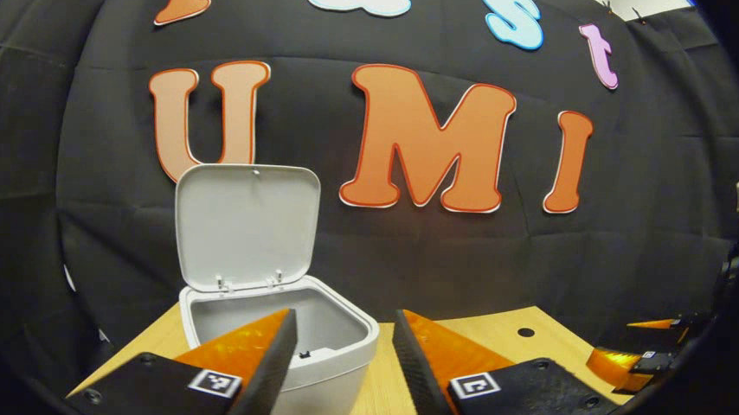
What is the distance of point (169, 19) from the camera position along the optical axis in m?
0.396

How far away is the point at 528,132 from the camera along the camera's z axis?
58.0 cm

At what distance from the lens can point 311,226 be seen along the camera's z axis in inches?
17.07

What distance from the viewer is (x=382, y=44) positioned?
48.9 cm

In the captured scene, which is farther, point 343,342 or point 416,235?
point 416,235

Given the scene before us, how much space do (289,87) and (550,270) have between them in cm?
94.3

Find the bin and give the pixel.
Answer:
(299, 351)

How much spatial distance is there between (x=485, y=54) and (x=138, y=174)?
0.903m

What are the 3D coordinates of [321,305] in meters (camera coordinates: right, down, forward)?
(-0.076, 0.188, 0.433)

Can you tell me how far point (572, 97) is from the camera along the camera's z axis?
564 millimetres

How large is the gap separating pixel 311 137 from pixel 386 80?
0.200 metres

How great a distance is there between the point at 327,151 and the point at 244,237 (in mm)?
265

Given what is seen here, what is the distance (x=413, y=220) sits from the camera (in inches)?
24.14

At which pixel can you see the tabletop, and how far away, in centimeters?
[533,351], 57.3 centimeters

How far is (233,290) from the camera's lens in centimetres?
37.6

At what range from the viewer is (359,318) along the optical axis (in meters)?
0.347

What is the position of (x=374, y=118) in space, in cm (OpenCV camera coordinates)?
(1.2, -19.7, 52.0)

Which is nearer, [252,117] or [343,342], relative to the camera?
[343,342]

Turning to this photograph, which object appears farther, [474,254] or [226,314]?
[474,254]
